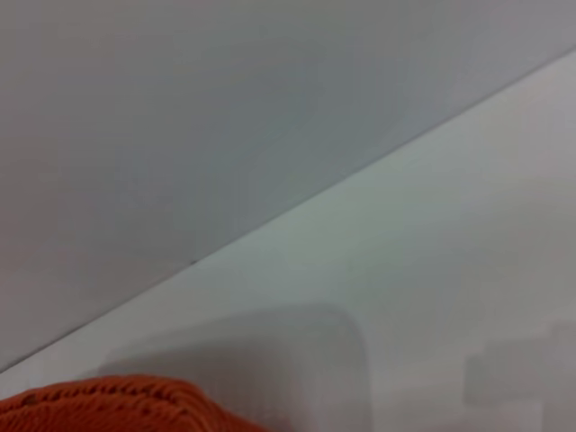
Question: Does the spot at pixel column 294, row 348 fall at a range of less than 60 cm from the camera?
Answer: yes

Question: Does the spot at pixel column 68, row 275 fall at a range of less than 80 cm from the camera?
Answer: yes

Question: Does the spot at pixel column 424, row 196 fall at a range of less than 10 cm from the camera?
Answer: no

